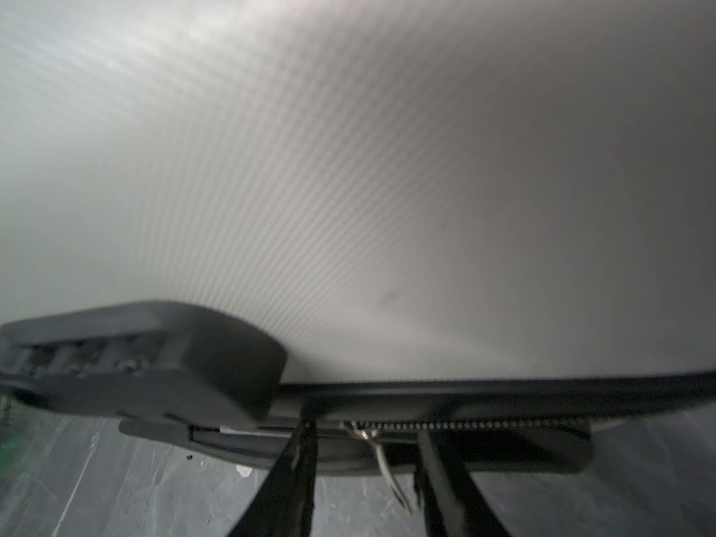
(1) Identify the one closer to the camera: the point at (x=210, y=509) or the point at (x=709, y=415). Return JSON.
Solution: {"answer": "point at (x=709, y=415)"}
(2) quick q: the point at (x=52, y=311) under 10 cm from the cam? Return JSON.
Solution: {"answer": true}
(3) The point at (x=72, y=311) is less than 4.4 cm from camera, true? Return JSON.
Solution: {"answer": false}
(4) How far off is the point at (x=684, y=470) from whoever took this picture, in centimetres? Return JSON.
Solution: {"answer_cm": 12.7}
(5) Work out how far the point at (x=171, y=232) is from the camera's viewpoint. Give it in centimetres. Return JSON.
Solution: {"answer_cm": 4.6}
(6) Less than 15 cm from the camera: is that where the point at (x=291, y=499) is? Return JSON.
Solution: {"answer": true}
